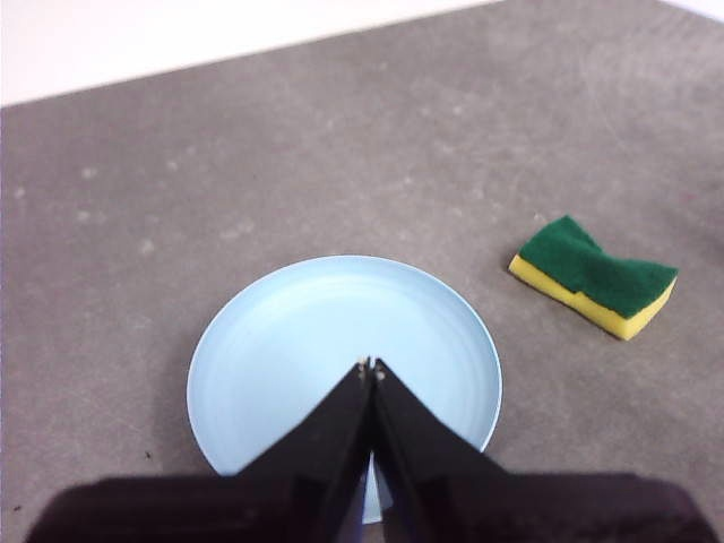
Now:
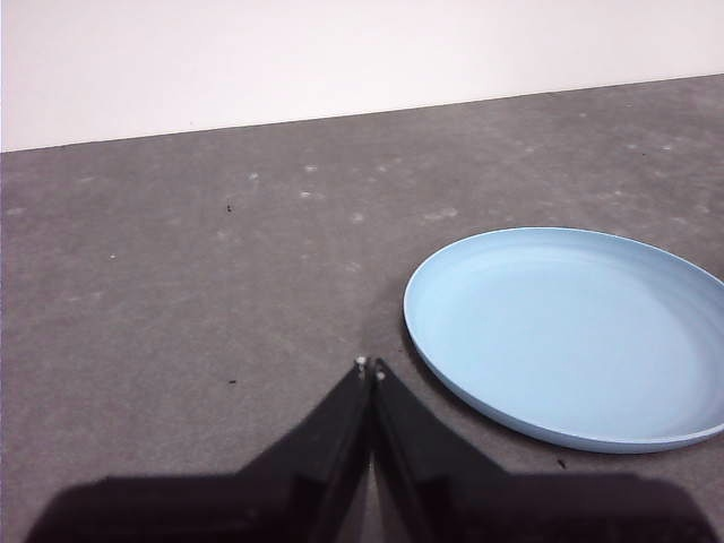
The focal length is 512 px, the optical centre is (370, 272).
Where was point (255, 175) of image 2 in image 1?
[21, 192]
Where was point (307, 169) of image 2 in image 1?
[84, 174]
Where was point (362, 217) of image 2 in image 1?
[151, 245]
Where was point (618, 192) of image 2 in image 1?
[407, 180]
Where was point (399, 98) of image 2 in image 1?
[190, 53]
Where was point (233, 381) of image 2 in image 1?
[18, 508]
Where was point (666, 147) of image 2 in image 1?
[456, 110]
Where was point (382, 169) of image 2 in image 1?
[173, 165]
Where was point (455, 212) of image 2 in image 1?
[252, 225]
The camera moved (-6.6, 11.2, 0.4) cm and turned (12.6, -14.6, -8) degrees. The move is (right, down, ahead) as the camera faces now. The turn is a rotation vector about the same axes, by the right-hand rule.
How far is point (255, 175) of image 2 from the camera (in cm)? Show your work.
Same point in image 1: (21, 192)
Lens distortion: small
With the camera's turn undone = (21, 192) rotated by (-12.6, 14.6, 8) degrees = (196, 275)
Disparity in y = 275 - 175 = 100 px
Pixels from centre = 275 - 272 = 3 px
Depth = (focal length * move down - pixels from centre * move ahead) / disparity = (512 * 11.2 - 3 * 0.4) / 100 = (5734.4 - 1.2) / 100 = 5733.2 / 100 = 57.3 cm
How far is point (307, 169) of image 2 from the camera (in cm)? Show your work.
Same point in image 1: (84, 174)
Lens distortion: small
With the camera's turn undone = (84, 174) rotated by (-12.6, 14.6, 8) degrees = (248, 266)
Disparity in y = 266 - 169 = 97 px
Pixels from centre = 266 - 272 = -6 px
Depth = (focal length * move down - pixels from centre * move ahead) / disparity = (512 * 11.2 - (-6) * 0.4) / 97 = (5734.4 - (-2.4)) / 97 = 5736.8 / 97 = 59.1 cm
